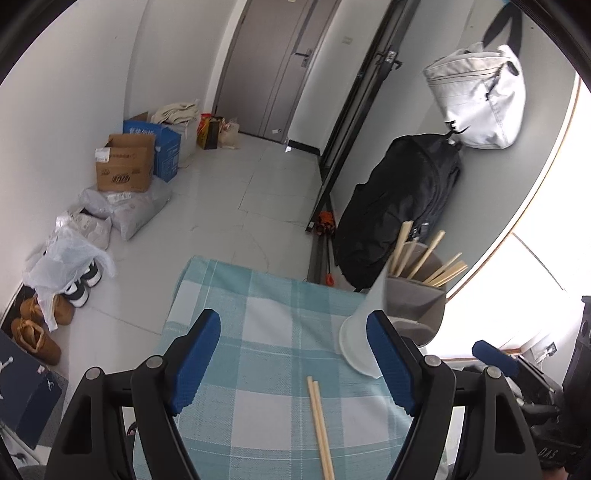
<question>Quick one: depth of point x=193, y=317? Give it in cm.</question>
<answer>28.3 centimeters</answer>
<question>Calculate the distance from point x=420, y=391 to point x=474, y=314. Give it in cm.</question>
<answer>66.4 centimeters</answer>
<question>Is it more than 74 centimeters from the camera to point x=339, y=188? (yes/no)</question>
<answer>yes</answer>
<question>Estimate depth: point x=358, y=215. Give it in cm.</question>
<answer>64.6 centimeters</answer>
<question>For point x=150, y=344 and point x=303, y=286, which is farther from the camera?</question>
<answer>point x=150, y=344</answer>
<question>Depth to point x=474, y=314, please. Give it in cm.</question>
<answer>50.1 centimeters</answer>
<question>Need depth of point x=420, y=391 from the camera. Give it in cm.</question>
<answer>5.8 centimeters</answer>
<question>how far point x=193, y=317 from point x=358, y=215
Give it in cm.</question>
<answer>51.1 centimeters</answer>
